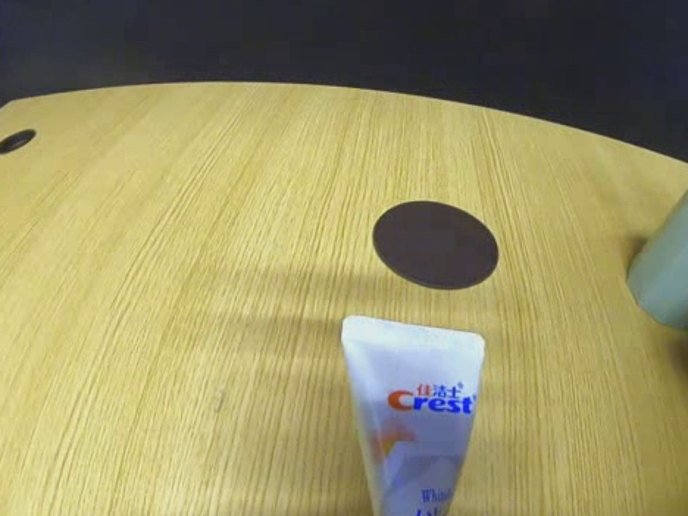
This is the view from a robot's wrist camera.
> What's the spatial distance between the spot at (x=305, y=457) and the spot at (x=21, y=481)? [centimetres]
19.8
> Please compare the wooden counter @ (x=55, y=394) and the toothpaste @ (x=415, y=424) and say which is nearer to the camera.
toothpaste
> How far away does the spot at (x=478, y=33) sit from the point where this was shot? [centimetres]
56.3
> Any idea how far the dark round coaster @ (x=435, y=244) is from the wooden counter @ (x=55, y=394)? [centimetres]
33.2
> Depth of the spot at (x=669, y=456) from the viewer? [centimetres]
25.0
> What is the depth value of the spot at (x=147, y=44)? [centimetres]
62.4
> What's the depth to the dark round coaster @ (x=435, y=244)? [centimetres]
40.1
